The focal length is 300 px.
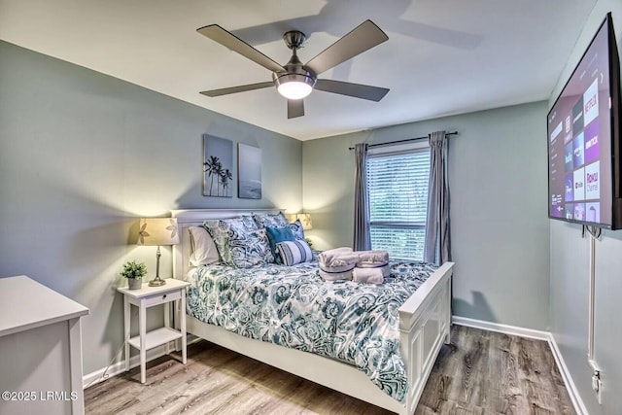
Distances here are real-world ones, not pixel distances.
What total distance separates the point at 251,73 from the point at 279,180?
2131mm

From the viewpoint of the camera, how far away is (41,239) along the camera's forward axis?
215cm

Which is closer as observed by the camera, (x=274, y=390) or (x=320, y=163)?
(x=274, y=390)

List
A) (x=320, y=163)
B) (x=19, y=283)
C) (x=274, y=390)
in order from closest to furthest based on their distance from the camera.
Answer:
(x=19, y=283) < (x=274, y=390) < (x=320, y=163)

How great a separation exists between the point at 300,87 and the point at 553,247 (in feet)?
9.38

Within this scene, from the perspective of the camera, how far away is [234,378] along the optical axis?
7.99 feet

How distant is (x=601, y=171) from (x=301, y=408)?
2.19 m

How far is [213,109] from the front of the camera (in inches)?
134

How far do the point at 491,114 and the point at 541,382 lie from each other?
2652 mm

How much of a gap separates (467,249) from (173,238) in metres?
3.19

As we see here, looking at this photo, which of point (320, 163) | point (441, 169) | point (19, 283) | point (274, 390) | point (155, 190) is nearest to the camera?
point (19, 283)

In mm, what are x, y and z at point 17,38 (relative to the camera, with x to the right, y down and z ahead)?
(-1943, -1122, 1979)

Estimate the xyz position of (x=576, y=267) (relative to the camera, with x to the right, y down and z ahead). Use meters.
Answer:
(1.85, 0.42, 2.08)

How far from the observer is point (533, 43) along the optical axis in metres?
2.06

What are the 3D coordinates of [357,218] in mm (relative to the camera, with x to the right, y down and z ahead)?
(652, 151, 4215)

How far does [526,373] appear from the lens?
2.49m

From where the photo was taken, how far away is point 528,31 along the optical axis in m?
1.92

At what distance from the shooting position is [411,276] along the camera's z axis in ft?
8.11

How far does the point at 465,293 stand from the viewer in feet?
11.6

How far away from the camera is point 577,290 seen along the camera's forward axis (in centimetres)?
204

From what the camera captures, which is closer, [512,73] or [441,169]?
[512,73]

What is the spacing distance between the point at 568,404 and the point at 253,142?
391 cm

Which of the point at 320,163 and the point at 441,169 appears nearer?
the point at 441,169
